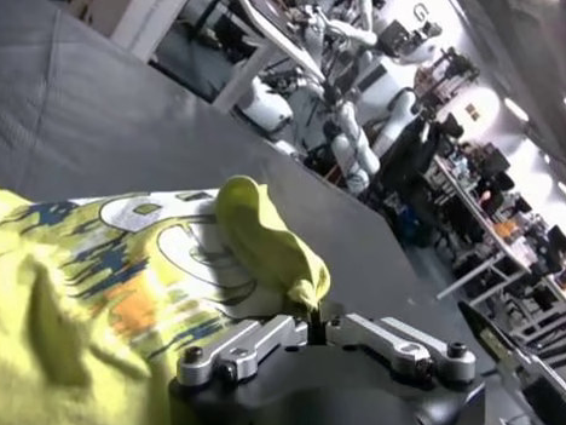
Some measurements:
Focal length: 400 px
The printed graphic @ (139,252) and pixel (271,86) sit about 113.5 inches from each other.
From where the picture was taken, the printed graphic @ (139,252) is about 10.9 inches away.
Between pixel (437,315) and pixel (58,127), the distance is 25.4 inches.
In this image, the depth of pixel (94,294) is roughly 9.4 inches.
